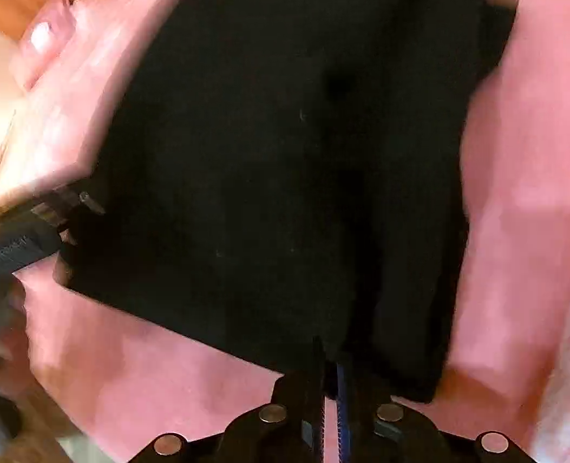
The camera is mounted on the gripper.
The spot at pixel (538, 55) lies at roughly 0.11 metres from the camera.
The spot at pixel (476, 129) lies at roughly 0.12 metres from the camera.
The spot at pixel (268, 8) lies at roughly 0.19 metres from the camera.
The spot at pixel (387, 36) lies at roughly 0.14 metres from the camera.
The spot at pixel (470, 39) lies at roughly 0.12 metres from the camera.
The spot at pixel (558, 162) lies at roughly 0.10 metres from the camera.
